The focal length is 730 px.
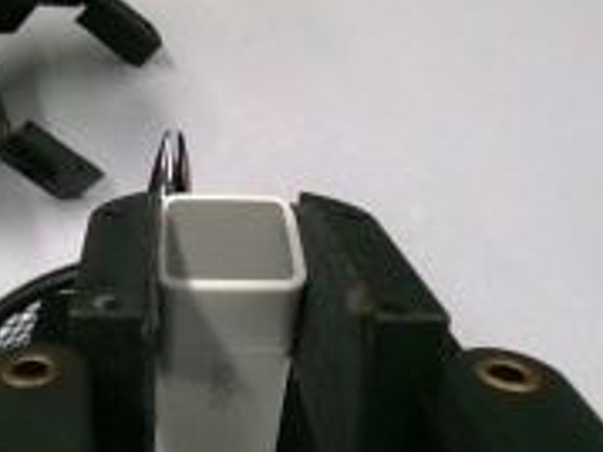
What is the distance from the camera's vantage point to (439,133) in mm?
336

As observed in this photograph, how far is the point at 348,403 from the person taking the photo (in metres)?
0.078

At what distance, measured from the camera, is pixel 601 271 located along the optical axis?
11.37 inches

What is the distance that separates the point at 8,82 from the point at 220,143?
0.413 ft

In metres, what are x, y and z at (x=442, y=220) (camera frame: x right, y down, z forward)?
(0.053, -0.002, 0.304)

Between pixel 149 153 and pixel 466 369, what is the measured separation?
0.892 feet

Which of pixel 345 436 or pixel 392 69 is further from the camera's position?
pixel 392 69

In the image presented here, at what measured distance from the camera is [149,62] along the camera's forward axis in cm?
37.2

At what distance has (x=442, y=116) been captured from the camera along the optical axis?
343 mm

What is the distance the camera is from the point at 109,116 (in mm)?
345

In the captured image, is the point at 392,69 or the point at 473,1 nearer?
the point at 392,69

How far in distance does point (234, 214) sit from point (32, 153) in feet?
0.679

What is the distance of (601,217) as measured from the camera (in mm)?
305

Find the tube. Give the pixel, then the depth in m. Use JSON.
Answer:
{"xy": [220, 409], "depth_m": 0.098}

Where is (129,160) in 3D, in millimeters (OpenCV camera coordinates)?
(-78, -30, 325)

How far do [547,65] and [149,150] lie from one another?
189 millimetres

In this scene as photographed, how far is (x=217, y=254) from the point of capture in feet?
0.333
